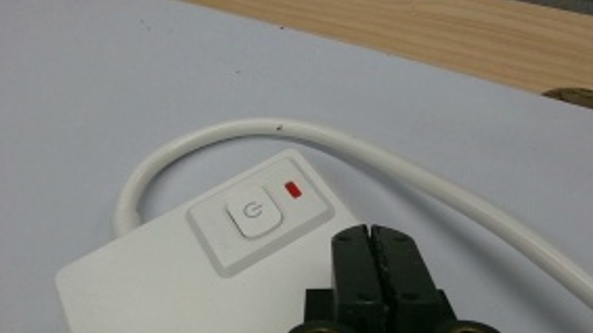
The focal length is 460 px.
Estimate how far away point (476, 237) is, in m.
0.155
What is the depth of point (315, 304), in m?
0.088
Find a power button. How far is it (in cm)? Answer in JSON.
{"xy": [252, 208], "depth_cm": 13.7}
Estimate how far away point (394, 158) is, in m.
0.161
